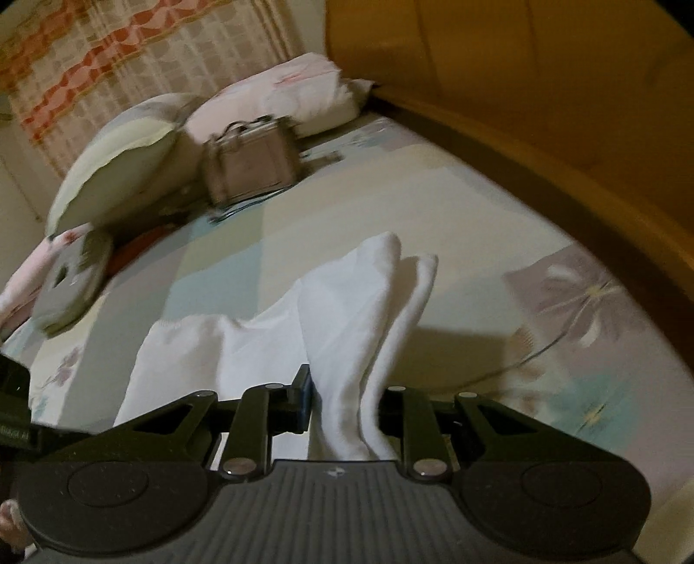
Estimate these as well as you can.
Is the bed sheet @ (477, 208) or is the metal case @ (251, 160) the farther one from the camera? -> the metal case
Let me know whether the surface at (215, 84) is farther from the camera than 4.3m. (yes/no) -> no
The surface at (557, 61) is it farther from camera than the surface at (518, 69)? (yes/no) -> no
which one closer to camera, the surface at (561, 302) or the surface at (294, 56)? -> the surface at (561, 302)
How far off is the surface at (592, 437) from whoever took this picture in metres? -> roughly 0.133m
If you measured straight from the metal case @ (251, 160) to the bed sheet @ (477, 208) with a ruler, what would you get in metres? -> roughly 0.414m
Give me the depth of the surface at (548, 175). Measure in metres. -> roughly 0.227m
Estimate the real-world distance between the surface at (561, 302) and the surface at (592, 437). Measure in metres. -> roughly 0.109m
